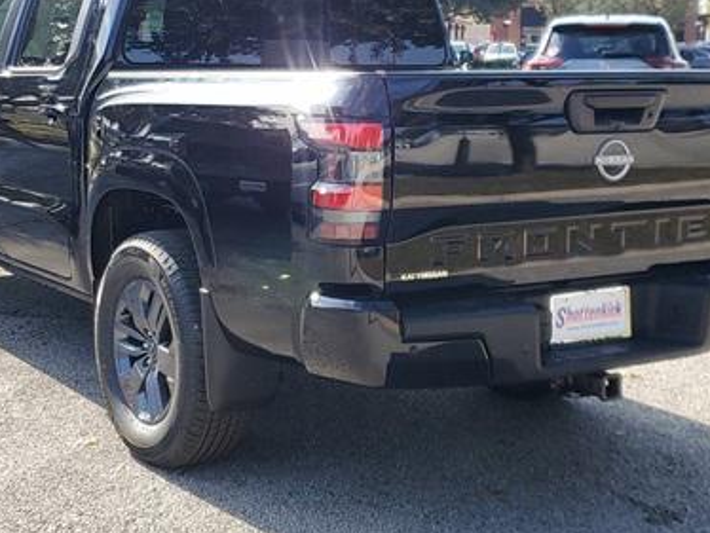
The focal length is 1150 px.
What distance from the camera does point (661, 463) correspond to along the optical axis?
448 cm

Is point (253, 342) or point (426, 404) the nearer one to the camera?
point (253, 342)

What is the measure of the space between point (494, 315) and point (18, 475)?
1.89 m

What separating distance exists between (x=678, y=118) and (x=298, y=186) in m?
1.35

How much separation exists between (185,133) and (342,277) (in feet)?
3.00

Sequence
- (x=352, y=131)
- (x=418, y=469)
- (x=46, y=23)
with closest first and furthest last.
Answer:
(x=352, y=131) < (x=418, y=469) < (x=46, y=23)

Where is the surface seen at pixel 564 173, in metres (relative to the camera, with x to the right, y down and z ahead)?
(0.66, -0.29, 3.60)

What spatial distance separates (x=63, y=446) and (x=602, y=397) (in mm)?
2060

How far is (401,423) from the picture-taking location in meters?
4.85

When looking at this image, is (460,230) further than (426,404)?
No

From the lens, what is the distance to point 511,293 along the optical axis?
355 centimetres

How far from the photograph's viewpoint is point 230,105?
371cm

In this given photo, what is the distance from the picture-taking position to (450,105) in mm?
3353

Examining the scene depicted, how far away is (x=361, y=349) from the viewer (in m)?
3.32

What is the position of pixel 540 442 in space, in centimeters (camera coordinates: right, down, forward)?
(74, 71, 467)

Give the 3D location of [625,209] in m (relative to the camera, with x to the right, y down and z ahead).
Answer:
(0.89, -0.19, 3.79)

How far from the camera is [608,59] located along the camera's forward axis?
12.6 m

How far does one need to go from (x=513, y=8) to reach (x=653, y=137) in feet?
198

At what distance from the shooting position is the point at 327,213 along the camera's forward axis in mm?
3326

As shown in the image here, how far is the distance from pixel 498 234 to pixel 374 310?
19.4 inches

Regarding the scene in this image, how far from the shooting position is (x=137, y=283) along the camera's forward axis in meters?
4.27

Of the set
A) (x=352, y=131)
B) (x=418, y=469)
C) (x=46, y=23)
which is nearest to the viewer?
(x=352, y=131)
